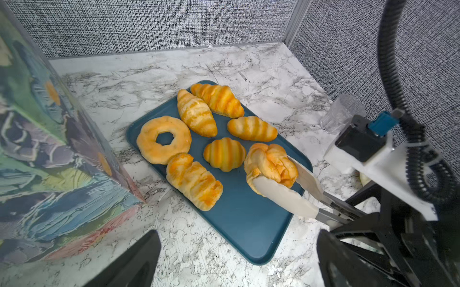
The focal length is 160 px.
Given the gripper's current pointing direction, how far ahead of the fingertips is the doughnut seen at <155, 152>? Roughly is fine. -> 8 inches
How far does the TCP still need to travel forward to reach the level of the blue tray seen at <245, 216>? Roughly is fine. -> 7 inches
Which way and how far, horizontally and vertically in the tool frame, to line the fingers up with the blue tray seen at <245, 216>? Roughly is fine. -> right by 1 inch, then down by 7 inches
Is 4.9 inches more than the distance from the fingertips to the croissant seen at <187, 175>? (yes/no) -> no
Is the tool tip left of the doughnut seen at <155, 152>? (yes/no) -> no
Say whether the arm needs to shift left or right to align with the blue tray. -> right
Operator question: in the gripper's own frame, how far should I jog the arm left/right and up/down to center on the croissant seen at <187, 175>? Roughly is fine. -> left by 3 inches; down by 3 inches
